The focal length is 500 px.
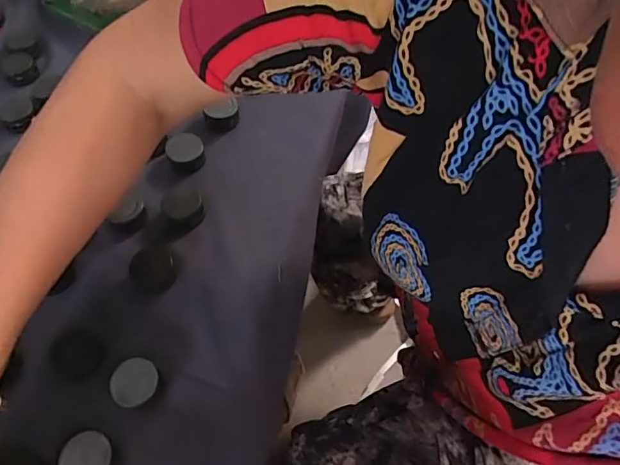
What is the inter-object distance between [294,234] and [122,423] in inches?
7.51

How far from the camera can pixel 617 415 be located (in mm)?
240

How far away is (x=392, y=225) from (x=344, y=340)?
1.827ft

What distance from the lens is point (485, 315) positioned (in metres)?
0.302

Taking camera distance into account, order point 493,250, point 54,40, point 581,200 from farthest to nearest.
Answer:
point 54,40
point 493,250
point 581,200

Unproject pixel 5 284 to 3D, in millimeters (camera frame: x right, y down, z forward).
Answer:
(-174, 30, 285)

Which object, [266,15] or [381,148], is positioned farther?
[381,148]

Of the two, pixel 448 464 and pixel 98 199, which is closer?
pixel 98 199

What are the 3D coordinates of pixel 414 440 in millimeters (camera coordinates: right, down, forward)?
(80, 161, 385)

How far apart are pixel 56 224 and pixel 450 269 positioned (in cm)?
30.8

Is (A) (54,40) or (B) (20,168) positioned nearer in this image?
(B) (20,168)

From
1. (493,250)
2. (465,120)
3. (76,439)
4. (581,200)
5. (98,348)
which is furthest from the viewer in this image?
(493,250)

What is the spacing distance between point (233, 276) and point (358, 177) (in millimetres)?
212

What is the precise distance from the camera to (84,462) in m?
0.309

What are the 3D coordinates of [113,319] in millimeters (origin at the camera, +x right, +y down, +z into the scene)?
(-148, 66, 375)

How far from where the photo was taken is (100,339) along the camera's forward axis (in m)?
0.366

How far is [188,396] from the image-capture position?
1.148ft

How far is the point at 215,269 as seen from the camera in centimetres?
39.7

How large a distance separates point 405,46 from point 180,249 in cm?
25.2

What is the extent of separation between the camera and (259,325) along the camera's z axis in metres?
0.377

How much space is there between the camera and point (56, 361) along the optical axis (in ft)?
1.171

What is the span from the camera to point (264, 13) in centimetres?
24.9

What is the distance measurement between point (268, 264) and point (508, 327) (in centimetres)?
19.3
